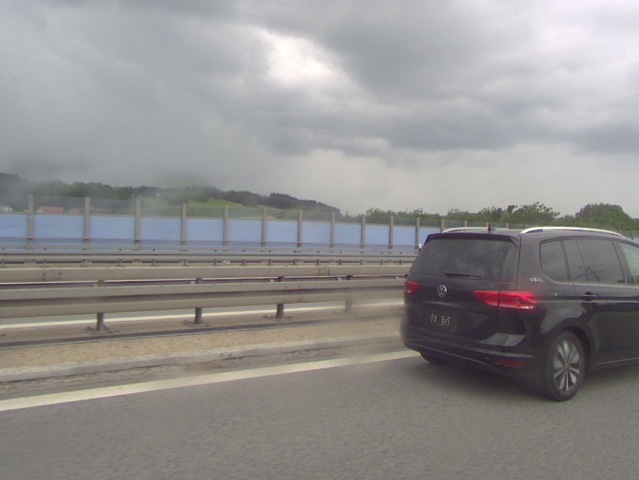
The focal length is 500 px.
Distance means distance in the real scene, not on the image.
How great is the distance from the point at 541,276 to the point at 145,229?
18750mm

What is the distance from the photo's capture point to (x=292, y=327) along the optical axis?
129 inches

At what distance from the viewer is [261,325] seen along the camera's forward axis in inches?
138

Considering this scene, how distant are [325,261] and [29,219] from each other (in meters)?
12.7

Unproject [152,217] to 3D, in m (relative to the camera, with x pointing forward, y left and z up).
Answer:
(21.24, 7.19, 0.91)

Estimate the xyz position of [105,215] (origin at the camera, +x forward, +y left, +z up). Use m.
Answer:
(20.20, 8.84, 0.95)

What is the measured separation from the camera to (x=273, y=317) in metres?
3.39

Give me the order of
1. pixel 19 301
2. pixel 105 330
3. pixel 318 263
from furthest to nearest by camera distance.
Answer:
1. pixel 318 263
2. pixel 105 330
3. pixel 19 301

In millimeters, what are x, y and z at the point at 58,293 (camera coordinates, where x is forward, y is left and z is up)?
(5840, 3121, -619)

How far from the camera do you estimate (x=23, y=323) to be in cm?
654

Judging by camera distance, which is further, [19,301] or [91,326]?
[91,326]

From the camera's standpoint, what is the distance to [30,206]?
1855cm

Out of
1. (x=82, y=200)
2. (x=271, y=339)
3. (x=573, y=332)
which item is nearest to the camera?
(x=271, y=339)

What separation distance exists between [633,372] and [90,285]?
6519 millimetres

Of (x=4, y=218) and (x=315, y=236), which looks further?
(x=315, y=236)

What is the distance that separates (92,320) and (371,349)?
4672mm

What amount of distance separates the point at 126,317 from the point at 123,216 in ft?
47.6

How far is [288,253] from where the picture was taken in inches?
918

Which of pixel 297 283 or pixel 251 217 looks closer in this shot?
pixel 297 283

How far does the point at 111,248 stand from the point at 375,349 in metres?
17.3

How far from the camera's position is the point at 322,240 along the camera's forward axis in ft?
85.9

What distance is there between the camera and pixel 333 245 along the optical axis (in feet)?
82.0

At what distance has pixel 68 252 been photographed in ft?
59.5
